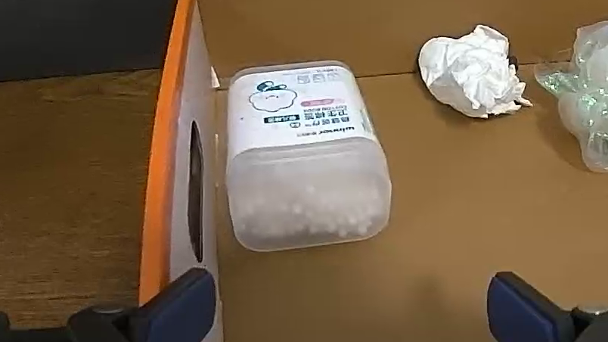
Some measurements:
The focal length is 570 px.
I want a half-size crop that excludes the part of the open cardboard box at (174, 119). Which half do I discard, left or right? Left.
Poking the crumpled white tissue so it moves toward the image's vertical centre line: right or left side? Right.
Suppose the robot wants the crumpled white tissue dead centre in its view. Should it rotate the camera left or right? Right.
